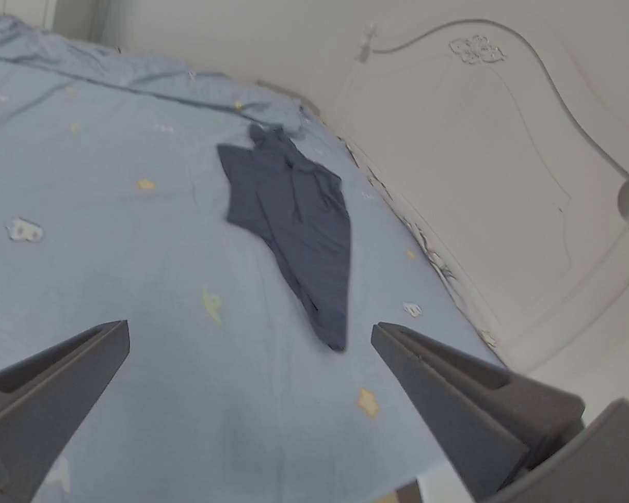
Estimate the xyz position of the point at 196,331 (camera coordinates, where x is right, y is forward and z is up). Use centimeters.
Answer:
(-11.8, 26.1, -8.7)

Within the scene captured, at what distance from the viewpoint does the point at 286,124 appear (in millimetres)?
867

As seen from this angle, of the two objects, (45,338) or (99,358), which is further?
(45,338)

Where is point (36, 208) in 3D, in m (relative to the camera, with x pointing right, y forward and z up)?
(-0.338, 0.215, 0.037)

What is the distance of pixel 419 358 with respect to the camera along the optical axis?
80 millimetres

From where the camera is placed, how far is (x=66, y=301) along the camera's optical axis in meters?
0.19

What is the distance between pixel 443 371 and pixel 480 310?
0.63 metres

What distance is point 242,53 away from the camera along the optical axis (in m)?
1.38

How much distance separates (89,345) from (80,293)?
22.3cm

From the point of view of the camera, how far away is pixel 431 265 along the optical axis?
675 millimetres

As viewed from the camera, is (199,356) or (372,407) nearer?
(199,356)

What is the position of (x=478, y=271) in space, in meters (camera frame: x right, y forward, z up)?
(0.390, 0.620, -0.058)

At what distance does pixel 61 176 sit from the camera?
265 millimetres

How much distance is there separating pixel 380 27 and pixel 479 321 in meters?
1.30

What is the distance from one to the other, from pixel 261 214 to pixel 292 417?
31.0 cm

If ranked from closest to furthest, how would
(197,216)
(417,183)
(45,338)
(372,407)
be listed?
(45,338) → (372,407) → (197,216) → (417,183)

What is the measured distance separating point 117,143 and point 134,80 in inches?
15.10

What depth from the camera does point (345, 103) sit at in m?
1.19

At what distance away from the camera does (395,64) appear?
92.9 cm

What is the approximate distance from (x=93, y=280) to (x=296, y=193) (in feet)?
1.43

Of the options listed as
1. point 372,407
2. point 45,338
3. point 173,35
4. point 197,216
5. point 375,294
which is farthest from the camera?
point 173,35

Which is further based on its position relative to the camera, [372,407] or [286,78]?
[286,78]

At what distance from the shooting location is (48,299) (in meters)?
0.18
